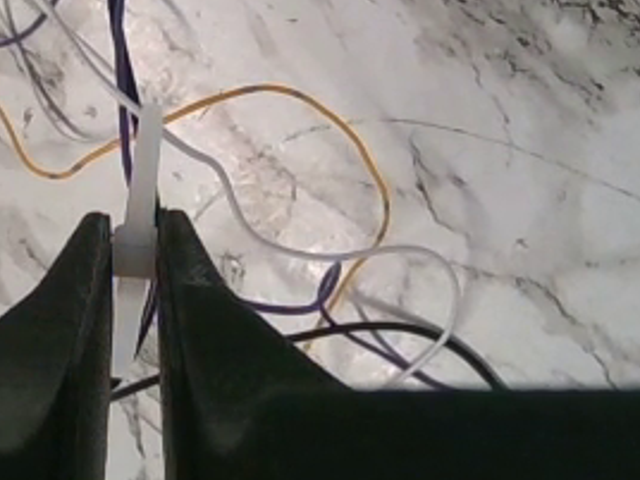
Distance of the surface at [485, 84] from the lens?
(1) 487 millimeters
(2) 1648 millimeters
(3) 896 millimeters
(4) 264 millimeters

(4)

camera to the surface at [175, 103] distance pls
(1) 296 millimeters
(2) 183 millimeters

(1)

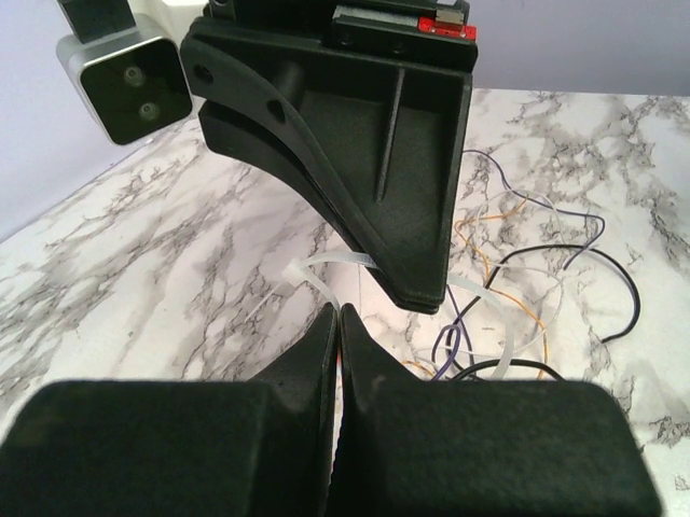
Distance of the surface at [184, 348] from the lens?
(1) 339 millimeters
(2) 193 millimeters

(1)

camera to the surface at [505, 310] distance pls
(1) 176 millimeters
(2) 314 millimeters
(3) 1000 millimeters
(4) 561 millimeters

(2)

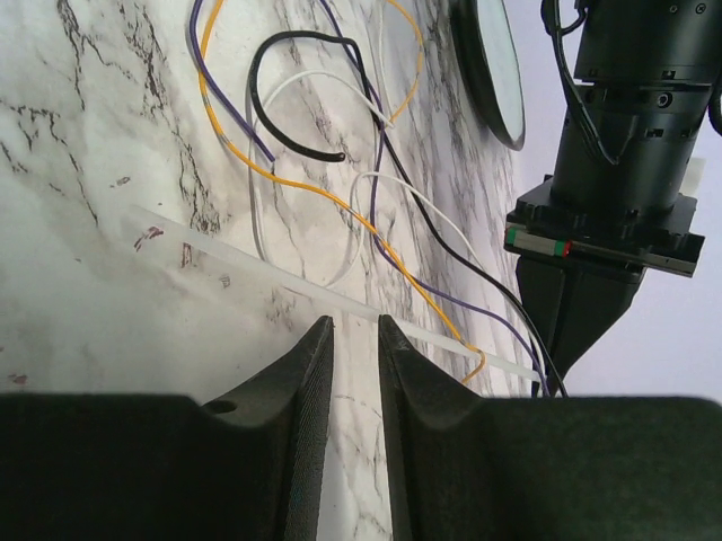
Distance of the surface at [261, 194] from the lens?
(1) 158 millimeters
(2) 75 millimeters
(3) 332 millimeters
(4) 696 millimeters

(1)

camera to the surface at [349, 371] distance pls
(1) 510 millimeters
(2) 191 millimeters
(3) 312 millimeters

(2)

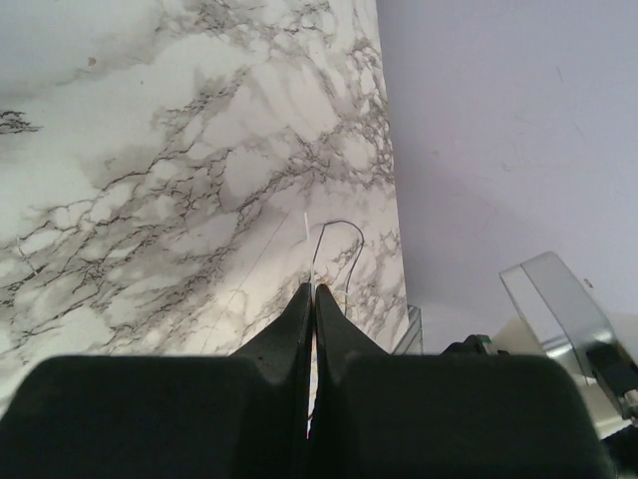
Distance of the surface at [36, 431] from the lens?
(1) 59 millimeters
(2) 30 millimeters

(2)

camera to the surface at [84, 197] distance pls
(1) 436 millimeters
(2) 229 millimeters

(2)

